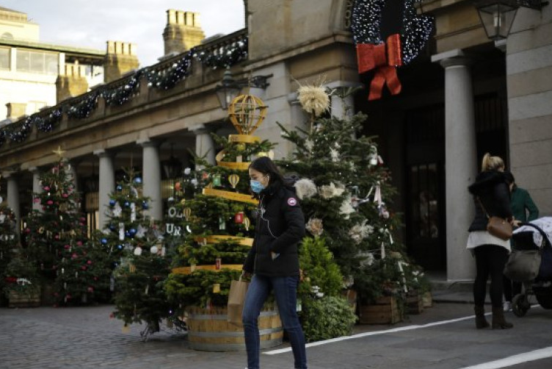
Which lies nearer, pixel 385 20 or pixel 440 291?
pixel 440 291

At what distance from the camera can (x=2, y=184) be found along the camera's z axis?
43069 millimetres

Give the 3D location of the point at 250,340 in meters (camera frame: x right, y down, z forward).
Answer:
(-0.24, 1.45, 7.39)

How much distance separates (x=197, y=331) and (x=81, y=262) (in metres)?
11.1

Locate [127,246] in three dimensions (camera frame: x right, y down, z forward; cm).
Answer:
(-338, 141, 1810)

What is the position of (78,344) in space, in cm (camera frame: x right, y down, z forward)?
(-289, 233, 1165)

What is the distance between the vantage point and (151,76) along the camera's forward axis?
26940 mm

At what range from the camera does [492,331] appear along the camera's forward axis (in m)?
9.78

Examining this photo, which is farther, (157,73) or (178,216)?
(157,73)

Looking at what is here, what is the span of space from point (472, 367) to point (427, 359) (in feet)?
2.51

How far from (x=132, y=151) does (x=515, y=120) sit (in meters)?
21.8

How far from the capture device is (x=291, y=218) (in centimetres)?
741

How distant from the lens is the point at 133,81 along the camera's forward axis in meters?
28.3

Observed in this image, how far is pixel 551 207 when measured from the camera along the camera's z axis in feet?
44.6

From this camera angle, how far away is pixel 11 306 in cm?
2065

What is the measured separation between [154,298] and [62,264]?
9.98 metres

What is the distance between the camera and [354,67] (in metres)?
19.3

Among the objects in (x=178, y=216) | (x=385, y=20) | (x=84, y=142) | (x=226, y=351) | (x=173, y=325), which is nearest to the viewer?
(x=226, y=351)

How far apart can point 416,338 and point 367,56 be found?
9939 millimetres

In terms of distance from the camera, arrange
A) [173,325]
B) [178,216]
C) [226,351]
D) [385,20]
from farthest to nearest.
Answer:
[385,20] > [178,216] > [173,325] > [226,351]

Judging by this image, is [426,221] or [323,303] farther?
[426,221]

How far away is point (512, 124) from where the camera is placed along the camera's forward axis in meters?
14.4

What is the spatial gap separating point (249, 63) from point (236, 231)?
38.3 ft
